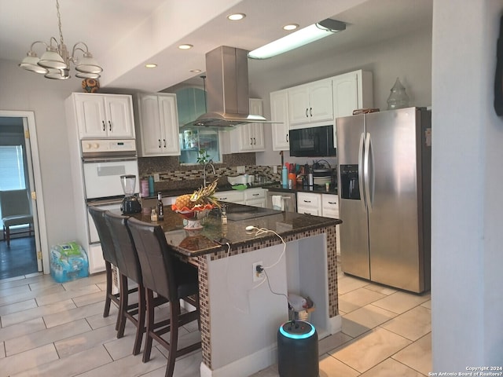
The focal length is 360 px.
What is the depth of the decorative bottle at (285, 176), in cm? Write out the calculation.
Opposite edges: (284, 165), (285, 188)
Physical size: about 34.9 cm
Size in the image = sqrt((285 - 284)^2 + (188 - 165)^2) = 23 px
Distance from the camera = focal length * physical size / size in the image = 360 * 34.9 / 23 = 546.3 cm
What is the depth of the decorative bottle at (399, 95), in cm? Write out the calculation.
Opposite edges: (397, 77), (397, 109)
Physical size: about 34.9 cm
Size in the image = 109 - 77 = 32 px
Distance from the camera = focal length * physical size / size in the image = 360 * 34.9 / 32 = 392.6 cm
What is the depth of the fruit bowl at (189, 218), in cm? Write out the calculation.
Opposite edges: (171, 208), (212, 207)
Physical size: about 30.6 cm
Size in the image = sqrt((212 - 171)^2 + (208 - 207)^2) = 41 px
Distance from the camera = focal length * physical size / size in the image = 360 * 30.6 / 41 = 268.7 cm
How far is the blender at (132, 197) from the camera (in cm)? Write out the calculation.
Opposite edges: (130, 174), (131, 214)
Physical size: about 39.4 cm
Size in the image = sqrt((131 - 130)^2 + (214 - 174)^2) = 40 px
Distance from the camera = focal length * physical size / size in the image = 360 * 39.4 / 40 = 354.6 cm
